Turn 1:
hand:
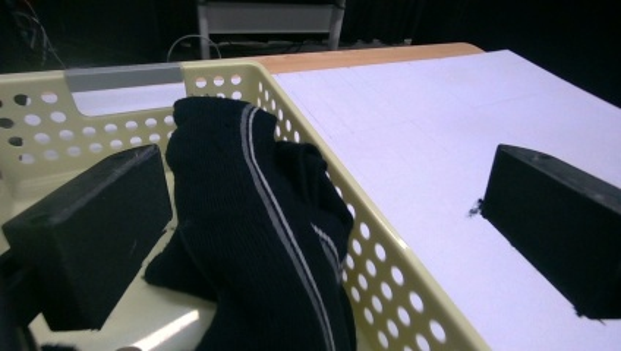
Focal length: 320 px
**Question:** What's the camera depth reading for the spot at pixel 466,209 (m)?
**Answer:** 0.304

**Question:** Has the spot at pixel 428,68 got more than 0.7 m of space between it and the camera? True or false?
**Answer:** False.

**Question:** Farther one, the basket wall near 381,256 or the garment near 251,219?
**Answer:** basket wall

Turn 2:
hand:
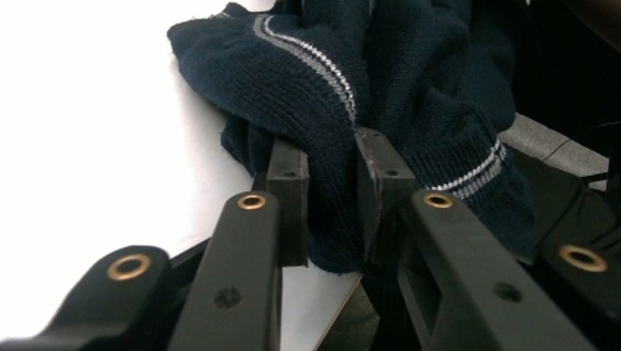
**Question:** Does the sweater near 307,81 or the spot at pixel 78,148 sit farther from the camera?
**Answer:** spot at pixel 78,148

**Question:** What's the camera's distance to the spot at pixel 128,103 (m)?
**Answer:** 0.171

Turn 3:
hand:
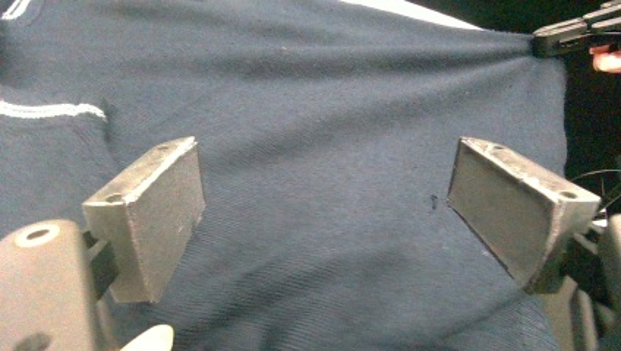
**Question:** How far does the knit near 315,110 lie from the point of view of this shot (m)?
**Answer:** 0.219

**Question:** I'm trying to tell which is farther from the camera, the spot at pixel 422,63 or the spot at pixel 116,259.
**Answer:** spot at pixel 422,63

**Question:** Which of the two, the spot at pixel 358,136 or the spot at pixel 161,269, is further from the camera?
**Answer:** spot at pixel 358,136

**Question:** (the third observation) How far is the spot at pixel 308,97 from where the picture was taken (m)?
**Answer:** 0.228

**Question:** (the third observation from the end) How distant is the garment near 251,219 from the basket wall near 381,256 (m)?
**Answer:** 0.075

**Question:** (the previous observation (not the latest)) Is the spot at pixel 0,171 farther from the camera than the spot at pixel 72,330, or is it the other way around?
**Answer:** spot at pixel 0,171

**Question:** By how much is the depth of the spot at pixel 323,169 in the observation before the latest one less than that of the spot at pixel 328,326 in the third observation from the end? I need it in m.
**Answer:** 0.030

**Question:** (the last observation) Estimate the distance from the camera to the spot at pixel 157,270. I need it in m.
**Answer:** 0.077

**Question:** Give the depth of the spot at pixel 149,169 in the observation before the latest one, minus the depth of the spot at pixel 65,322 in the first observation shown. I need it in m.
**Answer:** 0.093

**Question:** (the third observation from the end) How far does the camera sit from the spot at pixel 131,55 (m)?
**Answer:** 1.523

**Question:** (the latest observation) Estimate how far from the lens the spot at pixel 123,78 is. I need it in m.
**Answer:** 0.206

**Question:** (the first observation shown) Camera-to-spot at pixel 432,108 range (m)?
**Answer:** 0.440

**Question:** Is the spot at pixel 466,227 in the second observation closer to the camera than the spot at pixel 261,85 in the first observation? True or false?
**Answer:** True.

